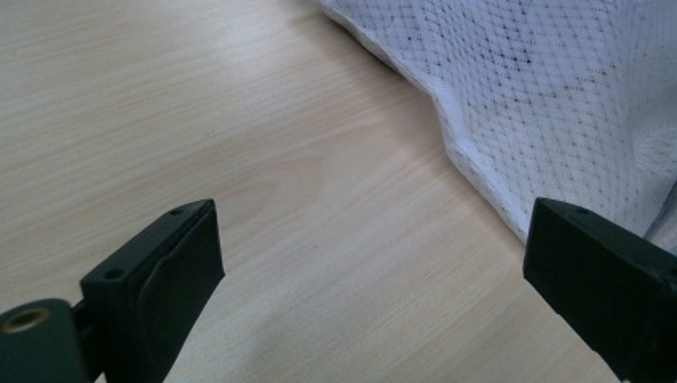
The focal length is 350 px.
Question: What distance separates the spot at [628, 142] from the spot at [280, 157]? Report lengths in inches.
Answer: 8.1 inches

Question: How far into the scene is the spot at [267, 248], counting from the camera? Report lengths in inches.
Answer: 6.7 inches

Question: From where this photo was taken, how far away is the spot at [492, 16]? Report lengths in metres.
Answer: 0.222 metres

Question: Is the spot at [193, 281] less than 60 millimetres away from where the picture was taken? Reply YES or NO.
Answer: NO

